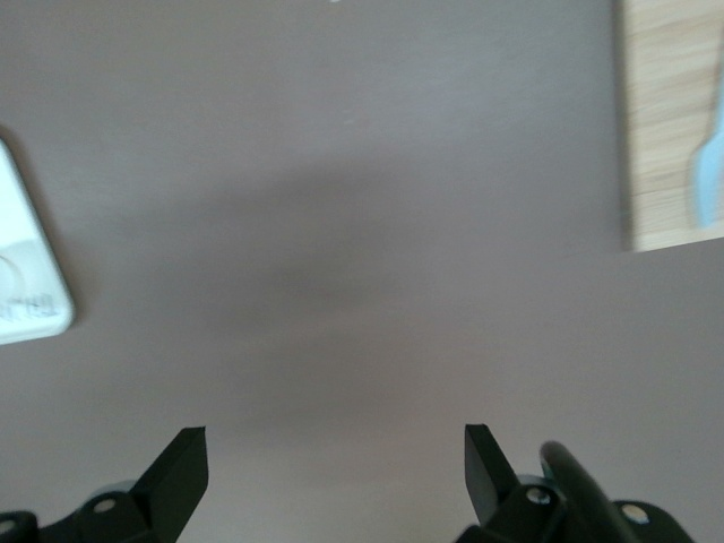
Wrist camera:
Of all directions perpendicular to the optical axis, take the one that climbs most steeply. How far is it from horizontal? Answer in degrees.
18

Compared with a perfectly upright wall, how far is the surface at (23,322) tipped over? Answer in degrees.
89

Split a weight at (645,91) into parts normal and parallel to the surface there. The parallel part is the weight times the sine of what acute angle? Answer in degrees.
1

